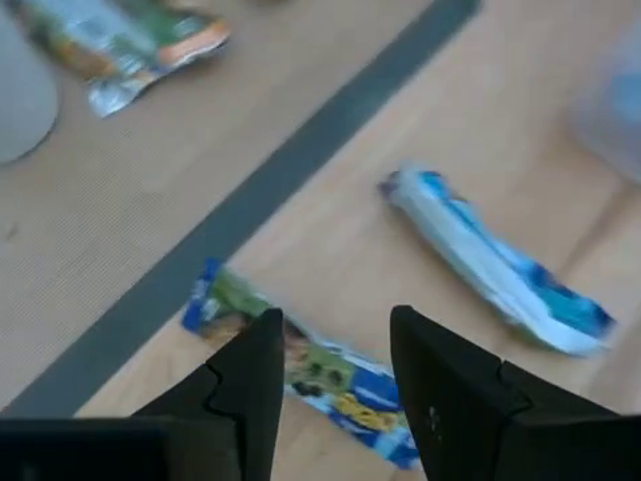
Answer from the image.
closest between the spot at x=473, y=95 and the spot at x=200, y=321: spot at x=200, y=321
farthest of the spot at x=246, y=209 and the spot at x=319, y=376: spot at x=246, y=209
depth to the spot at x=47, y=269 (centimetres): 22.2
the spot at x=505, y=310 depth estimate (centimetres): 23.3
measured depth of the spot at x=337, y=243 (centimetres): 24.6
